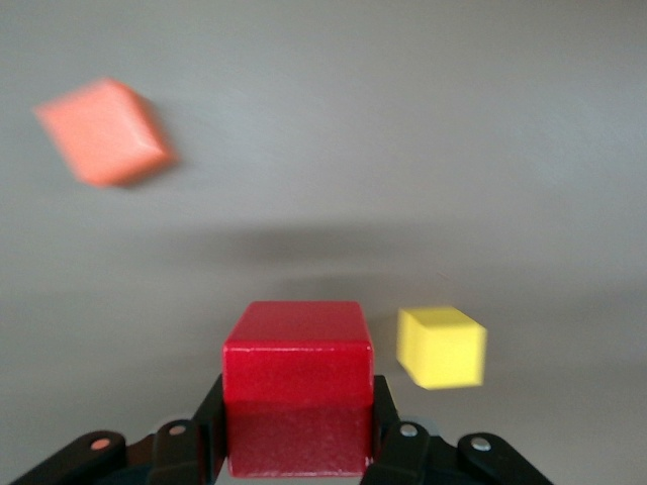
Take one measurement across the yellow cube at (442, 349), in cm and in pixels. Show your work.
Real span ≈ 6.7 cm
Endpoints: (442, 307), (442, 387)
Apparent span = 387 - 307 = 80 px
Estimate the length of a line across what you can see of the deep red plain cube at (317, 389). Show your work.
Real span ≈ 5.1 cm
Endpoints: (223, 389), (372, 389)
Apparent span = 372 - 223 = 149 px
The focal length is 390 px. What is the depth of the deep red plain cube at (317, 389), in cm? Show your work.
Depth = focal length × real span / apparent span = 390 × 5.1 / 149 = 13.3 cm
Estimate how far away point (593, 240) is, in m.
0.36
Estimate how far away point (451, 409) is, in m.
0.36
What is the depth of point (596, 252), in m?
0.36
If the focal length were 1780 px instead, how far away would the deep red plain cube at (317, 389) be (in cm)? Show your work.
Depth = focal length × real span / apparent span = 1780 × 5.1 / 149 = 60.9 cm
